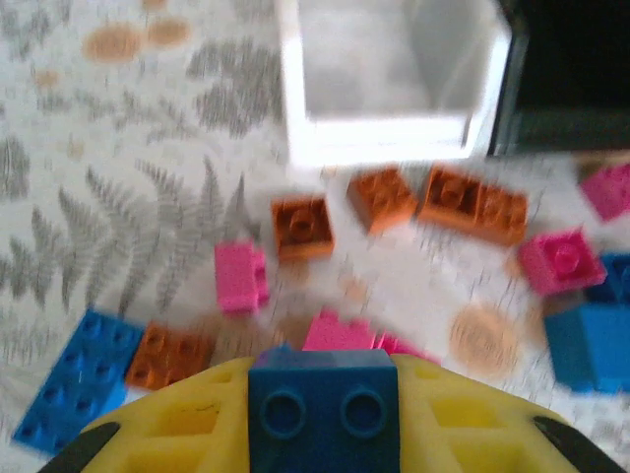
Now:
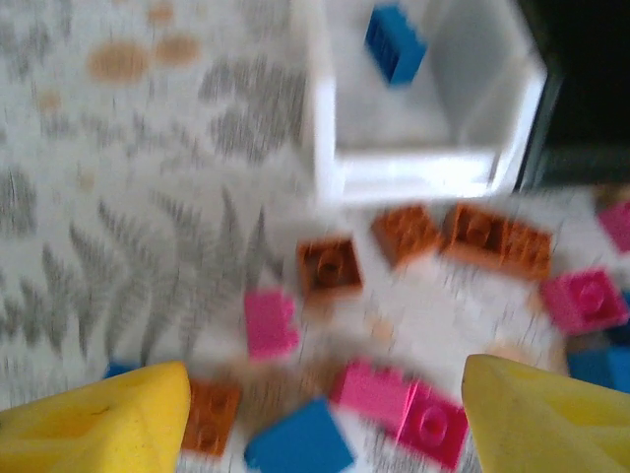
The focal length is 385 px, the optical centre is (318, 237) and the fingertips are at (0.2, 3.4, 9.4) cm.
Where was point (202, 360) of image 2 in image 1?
[177, 314]
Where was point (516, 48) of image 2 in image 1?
[484, 13]
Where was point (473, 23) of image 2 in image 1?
out of view
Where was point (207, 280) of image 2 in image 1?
[186, 240]
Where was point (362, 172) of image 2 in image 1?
[334, 132]
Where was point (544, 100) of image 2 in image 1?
[512, 60]
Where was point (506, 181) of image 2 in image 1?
[479, 144]
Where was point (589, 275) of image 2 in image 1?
[565, 237]
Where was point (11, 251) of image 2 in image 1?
[3, 213]
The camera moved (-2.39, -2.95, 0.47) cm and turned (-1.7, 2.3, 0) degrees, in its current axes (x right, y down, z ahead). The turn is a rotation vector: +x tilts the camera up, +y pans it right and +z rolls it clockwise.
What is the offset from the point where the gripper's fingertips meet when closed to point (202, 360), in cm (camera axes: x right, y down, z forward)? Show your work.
Same point in image 1: (177, 314)
Lens distortion: small
With the camera's turn undone = (177, 314) rotated by (1.7, -2.3, 0) degrees = (160, 303)
Shift in y = 303 - 360 = -57 px
Pixels from centre = 303 - 237 = 66 px
Depth = (focal length * move down - pixels from centre * move ahead) / shift = (385 * (-2.95) - 66 * 0.47) / (-57) = (-1135.75 - 31.02) / (-57) = -1166.77 / (-57) = 20.5 cm
Right of the camera = (x - centre x) * depth / focal length = (202 - 318) * 20.5 / 385 = -6.2 cm
Down from the camera = (y - centre y) * depth / focal length = (360 - 237) * 20.5 / 385 = 6.5 cm
Offset = (right, down, depth) - fingertips = (-6.2, 6.5, 20.5) - (0.2, 3.4, 9.4) = (-6.4, 3.1, 11.1) cm
Between the fingers? no
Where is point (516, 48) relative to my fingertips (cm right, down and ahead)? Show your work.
Same point in image 1: (484, 13)
Lens distortion: small
With the camera's turn undone = (484, 13) rotated by (1.7, -2.3, 0) degrees = (469, 1)
Shift in x = 469 - 516 = -47 px
Pixels from centre = 469 - 318 = 151 px
Depth = (focal length * move right - pixels from centre * move ahead) / shift = (385 * (-2.39) - 151 * 0.47) / (-47) = (-920.15 - 70.97) / (-47) = -991.12 / (-47) = 21.1 cm
Right of the camera ~ 11.0 cm
Down from the camera ~ -10.5 cm
Offset = (right, down, depth) - fingertips = (11.0, -10.5, 21.1) - (0.2, 3.4, 9.4) = (10.8, -13.9, 11.7) cm
Between the fingers? no
